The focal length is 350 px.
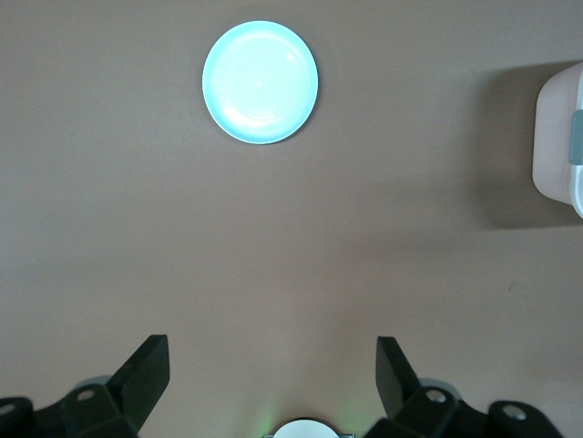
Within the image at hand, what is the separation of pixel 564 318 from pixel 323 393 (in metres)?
0.46

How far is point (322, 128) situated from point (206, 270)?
32.6 centimetres

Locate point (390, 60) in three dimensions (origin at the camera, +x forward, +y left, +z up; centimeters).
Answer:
(55.4, -15.1, 25.5)

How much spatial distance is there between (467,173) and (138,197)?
569 mm

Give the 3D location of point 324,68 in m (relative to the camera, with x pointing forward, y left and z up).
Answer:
(0.563, -0.049, 0.246)

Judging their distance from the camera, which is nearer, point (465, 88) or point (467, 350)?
point (465, 88)

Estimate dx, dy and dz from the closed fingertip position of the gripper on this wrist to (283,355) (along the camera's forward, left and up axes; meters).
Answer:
(0.507, 0.010, -0.190)

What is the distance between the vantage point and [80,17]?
0.57 meters

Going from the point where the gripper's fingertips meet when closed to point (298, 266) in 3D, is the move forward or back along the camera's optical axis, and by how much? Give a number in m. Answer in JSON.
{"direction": "forward", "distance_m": 0.469}

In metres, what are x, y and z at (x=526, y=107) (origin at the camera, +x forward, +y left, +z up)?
(0.554, -0.367, 0.183)

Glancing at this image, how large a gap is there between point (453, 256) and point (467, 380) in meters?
0.24

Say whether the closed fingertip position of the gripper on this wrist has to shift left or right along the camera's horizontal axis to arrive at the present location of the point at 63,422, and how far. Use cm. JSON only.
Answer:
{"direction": "left", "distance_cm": 5.3}

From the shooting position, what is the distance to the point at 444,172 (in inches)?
22.97

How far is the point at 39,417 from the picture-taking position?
10.2cm

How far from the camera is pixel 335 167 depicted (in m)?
0.59

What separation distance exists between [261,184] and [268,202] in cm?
3.2

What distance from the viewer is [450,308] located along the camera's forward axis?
0.63m

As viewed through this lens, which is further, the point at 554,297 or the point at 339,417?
the point at 339,417

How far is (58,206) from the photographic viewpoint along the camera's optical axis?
2.101 ft

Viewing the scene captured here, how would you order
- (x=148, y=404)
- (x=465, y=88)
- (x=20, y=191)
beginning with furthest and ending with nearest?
(x=20, y=191), (x=465, y=88), (x=148, y=404)

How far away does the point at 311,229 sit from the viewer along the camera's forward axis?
0.62 meters

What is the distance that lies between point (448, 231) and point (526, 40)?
0.31 meters

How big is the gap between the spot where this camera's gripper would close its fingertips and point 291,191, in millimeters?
458

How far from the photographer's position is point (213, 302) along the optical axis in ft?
2.16

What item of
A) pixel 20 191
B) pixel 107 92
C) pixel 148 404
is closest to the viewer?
pixel 148 404

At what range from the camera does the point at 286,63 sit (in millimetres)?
559
